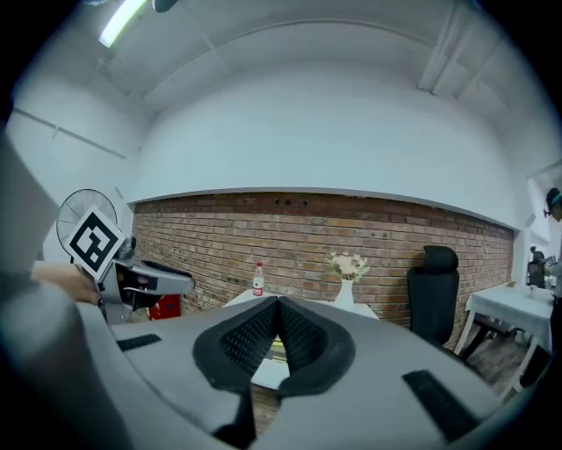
Please identify which of the point at (277,183) and the point at (199,261) is nearest the camera. -> the point at (277,183)
Estimate the camera's range to the point at (277,177). (in cm) -> 74.2 cm
Estimate how far from the lens the point at (193,244) is. (in cm) -> 99.6 cm
